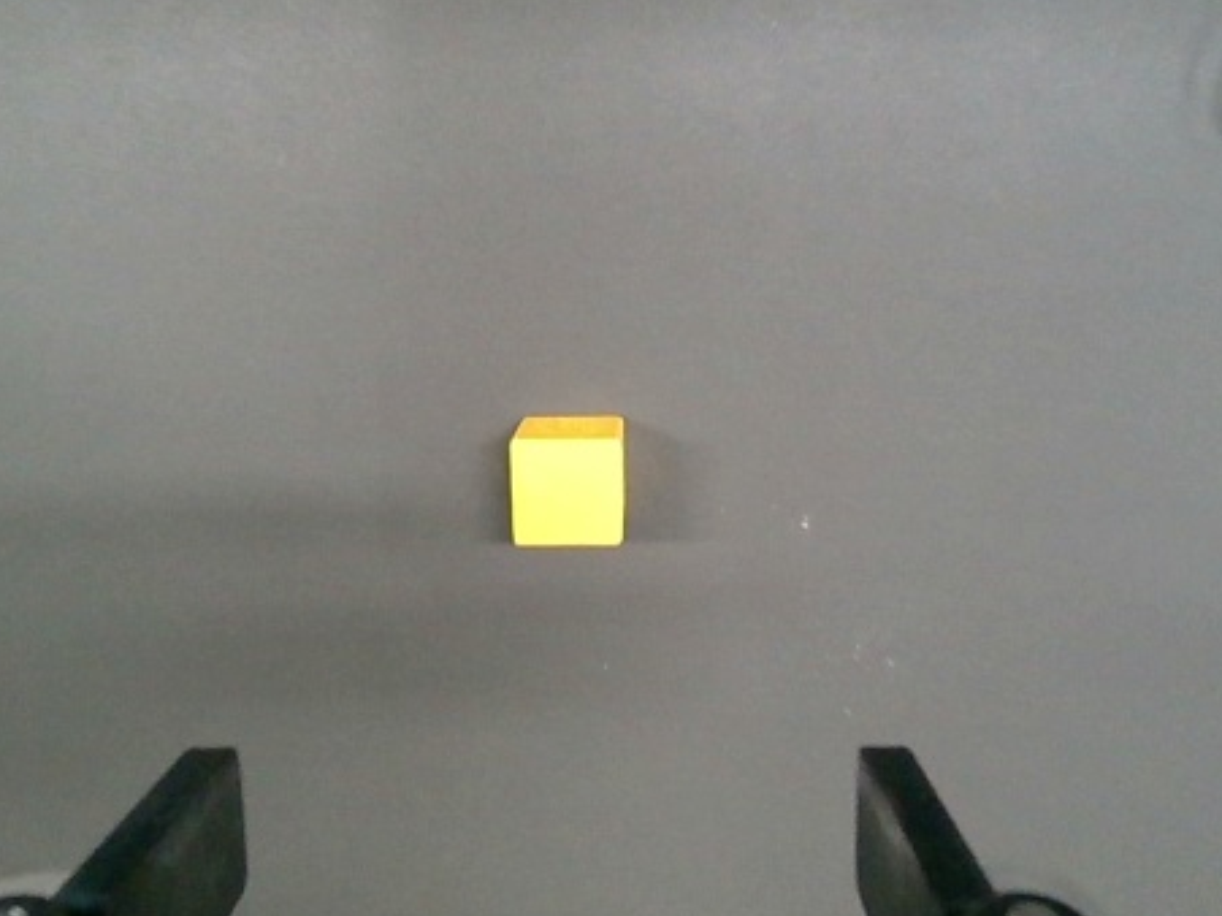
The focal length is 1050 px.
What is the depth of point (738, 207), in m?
0.492
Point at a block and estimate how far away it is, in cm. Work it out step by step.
Pixel: (567, 481)
Edges: (567, 415), (567, 546)
Size in pixels = 546 - 415 = 131 px
True size ~ 6.1 cm
Distance from the camera = focal length * true size / size in pixels = 1050 * 6.1 / 131 = 48.9 cm
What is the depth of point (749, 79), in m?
0.480
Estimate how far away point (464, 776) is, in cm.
55.5
